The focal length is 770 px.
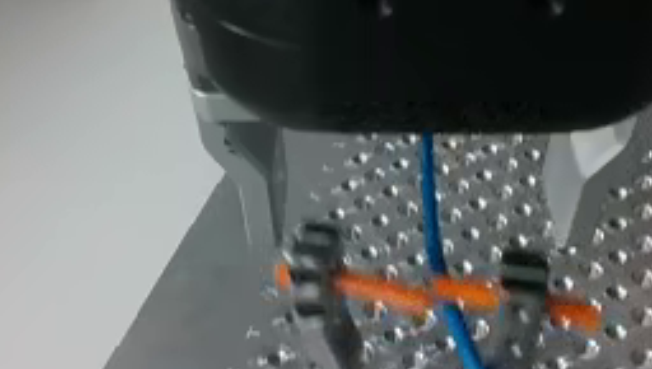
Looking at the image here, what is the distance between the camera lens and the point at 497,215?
1.099ft

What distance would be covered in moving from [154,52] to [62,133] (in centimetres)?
30.5

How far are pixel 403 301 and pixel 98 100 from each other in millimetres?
1642

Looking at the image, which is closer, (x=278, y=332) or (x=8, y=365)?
(x=278, y=332)

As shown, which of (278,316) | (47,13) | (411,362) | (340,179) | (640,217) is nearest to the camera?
(411,362)

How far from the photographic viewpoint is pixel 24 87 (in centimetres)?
170.6

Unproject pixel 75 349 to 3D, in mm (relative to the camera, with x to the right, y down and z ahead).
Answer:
(-379, 251, 1194)

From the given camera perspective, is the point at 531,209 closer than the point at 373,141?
Yes

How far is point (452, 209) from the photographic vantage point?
340 millimetres

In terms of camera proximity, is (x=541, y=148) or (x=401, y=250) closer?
(x=401, y=250)

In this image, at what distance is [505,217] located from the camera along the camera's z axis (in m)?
0.33

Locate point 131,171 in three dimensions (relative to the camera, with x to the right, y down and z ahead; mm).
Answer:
(-367, -24, 1481)

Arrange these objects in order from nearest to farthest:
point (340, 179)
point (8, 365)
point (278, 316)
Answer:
point (278, 316) < point (340, 179) < point (8, 365)

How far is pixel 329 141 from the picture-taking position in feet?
1.26

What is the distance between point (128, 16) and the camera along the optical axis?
1.90 m

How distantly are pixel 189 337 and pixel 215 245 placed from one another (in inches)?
1.93

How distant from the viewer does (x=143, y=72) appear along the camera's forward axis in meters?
1.71

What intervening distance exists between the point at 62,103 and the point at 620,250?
4.961 ft

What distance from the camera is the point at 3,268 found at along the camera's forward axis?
4.337 ft

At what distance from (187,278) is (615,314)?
171 mm

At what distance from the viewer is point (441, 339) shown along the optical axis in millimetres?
288

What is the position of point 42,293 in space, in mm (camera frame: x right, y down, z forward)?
(-459, 177, 1278)

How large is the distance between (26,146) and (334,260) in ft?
5.17
